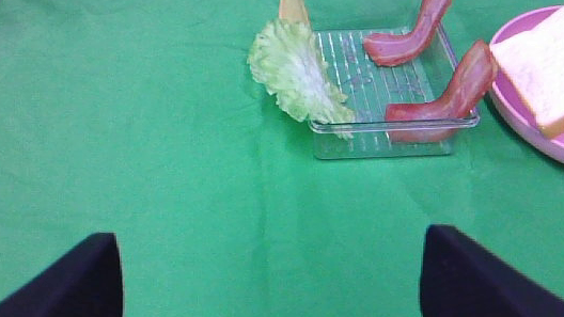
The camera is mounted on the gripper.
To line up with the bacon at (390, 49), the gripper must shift right.
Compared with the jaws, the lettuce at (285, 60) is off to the right.
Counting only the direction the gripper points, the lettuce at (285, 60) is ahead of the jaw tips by 33cm.
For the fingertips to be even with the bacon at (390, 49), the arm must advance 42cm.
